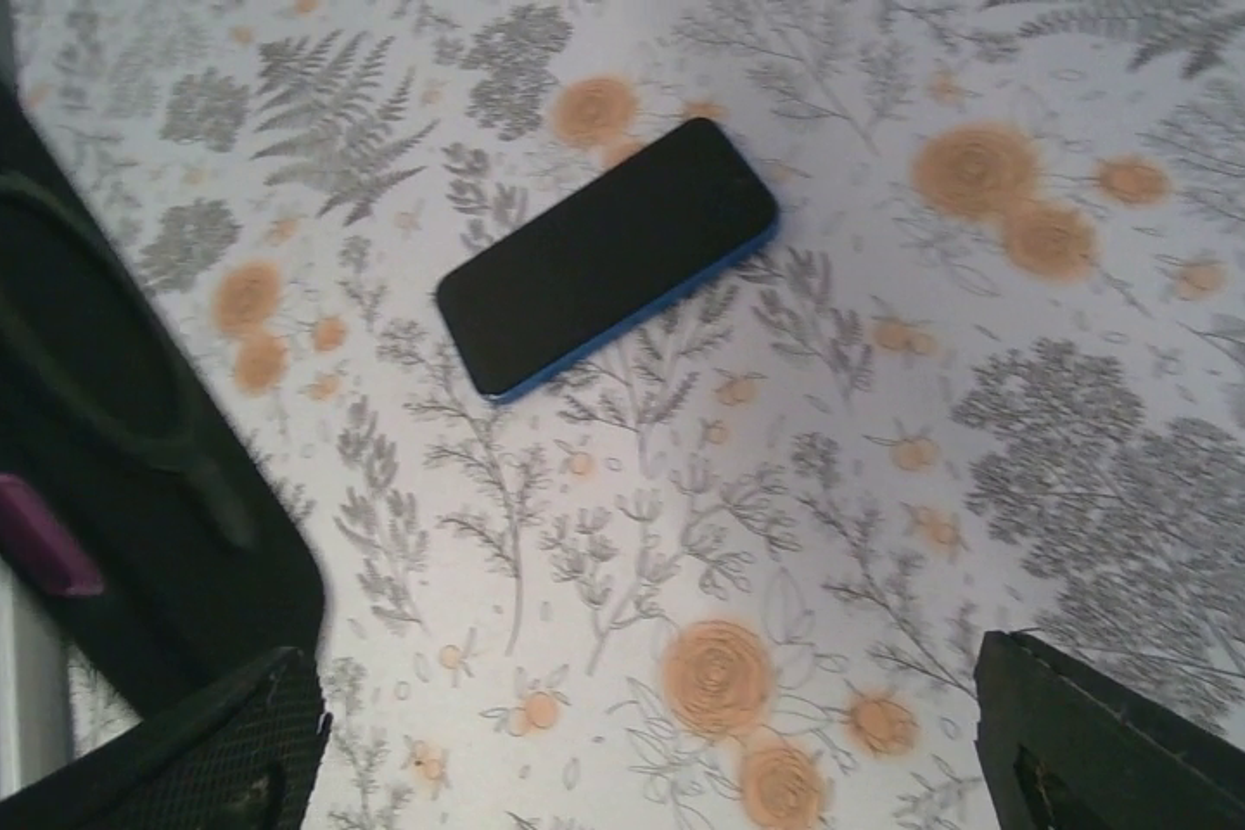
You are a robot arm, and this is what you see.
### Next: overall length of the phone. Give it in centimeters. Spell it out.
fifteen centimetres

